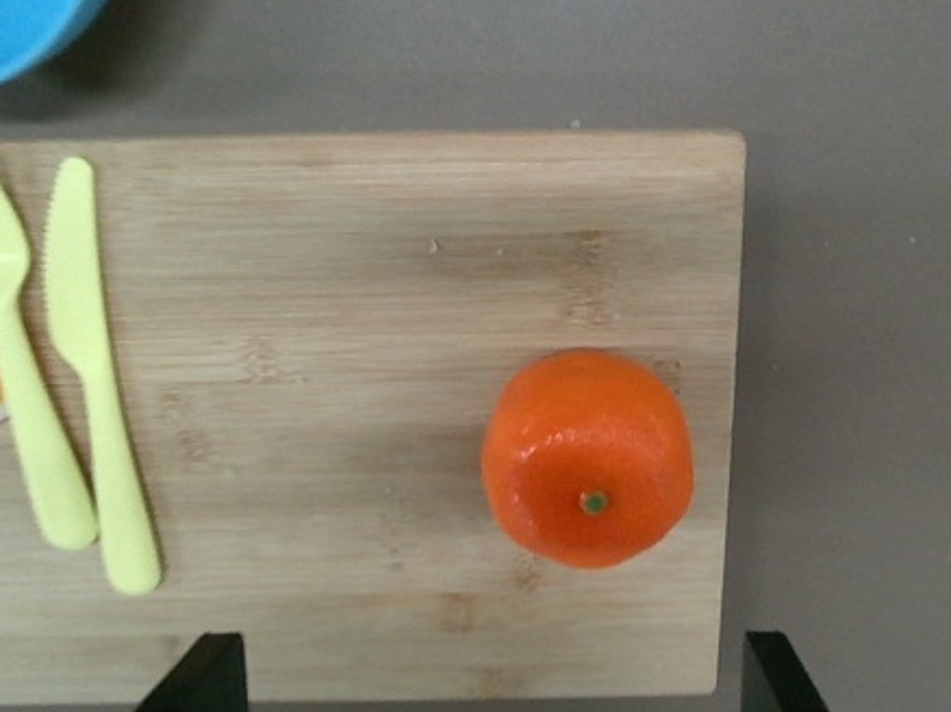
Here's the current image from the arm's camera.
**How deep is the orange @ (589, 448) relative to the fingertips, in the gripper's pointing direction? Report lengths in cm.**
10.4 centimeters

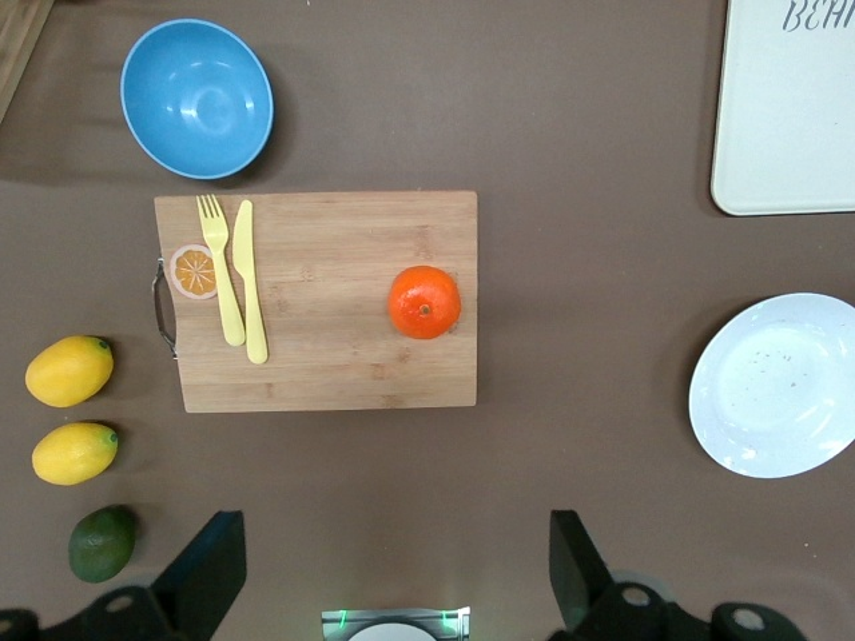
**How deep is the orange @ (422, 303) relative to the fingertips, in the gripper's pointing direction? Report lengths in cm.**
33.9 centimeters

